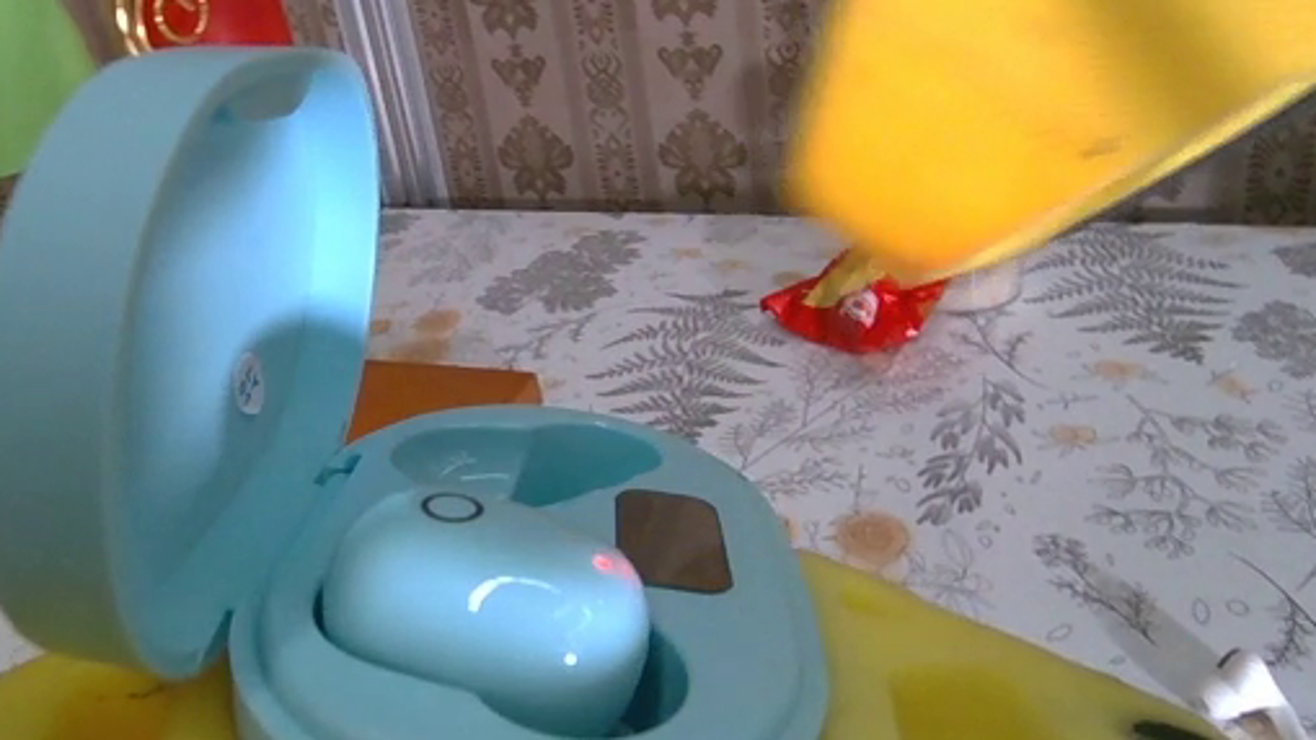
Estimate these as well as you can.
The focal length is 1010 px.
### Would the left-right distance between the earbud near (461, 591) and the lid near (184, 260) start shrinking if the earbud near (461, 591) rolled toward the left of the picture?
yes

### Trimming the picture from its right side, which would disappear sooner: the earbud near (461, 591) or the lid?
the earbud

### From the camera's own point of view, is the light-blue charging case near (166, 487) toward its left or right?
left

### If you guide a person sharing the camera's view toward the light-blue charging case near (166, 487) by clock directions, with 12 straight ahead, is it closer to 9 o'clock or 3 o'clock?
9 o'clock

